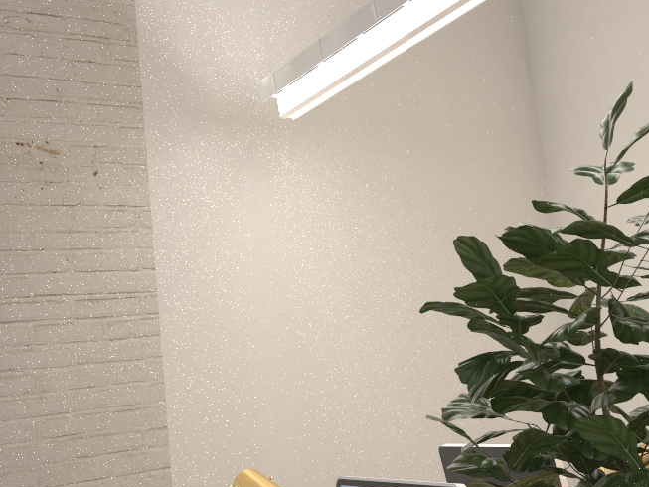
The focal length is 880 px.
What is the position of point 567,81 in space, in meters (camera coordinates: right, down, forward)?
(1.14, -0.77, 4.09)

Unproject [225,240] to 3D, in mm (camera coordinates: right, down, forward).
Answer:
(-368, -13, 3328)

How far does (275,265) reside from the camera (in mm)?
3412

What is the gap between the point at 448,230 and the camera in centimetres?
387

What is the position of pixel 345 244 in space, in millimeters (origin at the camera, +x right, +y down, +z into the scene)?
(86, 6, 3587)

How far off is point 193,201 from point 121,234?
298 millimetres

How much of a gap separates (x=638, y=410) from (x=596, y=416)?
41 centimetres

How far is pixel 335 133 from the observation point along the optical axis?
3661 millimetres

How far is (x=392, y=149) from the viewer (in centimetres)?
379

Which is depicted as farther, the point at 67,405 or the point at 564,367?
the point at 67,405

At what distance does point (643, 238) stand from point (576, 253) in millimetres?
95

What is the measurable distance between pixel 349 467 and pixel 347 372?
37cm

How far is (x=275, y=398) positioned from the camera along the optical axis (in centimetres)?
331

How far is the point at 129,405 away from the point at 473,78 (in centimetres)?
217

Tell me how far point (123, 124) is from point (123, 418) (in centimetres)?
103

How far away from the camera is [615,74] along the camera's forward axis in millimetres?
3839

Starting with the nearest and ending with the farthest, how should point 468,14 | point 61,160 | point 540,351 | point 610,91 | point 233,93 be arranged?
point 540,351
point 61,160
point 233,93
point 610,91
point 468,14

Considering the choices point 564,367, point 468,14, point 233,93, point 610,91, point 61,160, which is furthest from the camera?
point 468,14

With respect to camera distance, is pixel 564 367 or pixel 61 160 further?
pixel 61 160

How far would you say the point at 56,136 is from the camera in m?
3.09

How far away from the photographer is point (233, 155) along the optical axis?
3407mm

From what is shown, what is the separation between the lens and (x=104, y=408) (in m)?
3.00

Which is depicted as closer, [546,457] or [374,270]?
[546,457]
